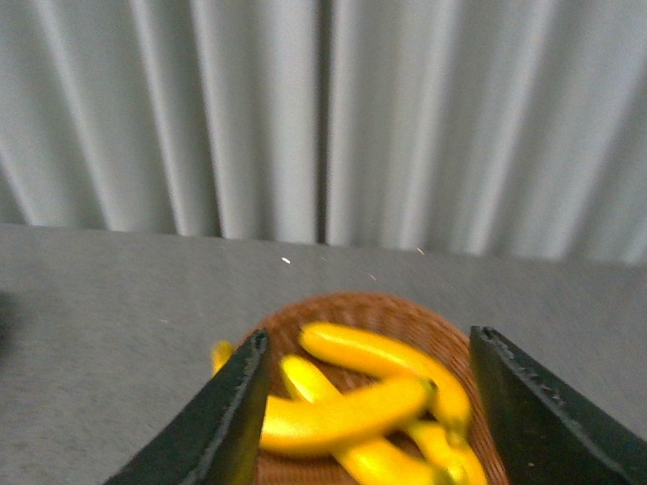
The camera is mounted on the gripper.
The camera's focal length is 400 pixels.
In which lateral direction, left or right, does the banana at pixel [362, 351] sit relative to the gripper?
Right
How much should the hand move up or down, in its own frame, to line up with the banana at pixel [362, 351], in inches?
9.2 in down
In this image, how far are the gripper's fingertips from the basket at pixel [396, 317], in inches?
14.4 in
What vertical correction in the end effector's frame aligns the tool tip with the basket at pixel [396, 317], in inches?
8.9 in down
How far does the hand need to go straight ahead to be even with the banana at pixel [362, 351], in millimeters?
232 mm
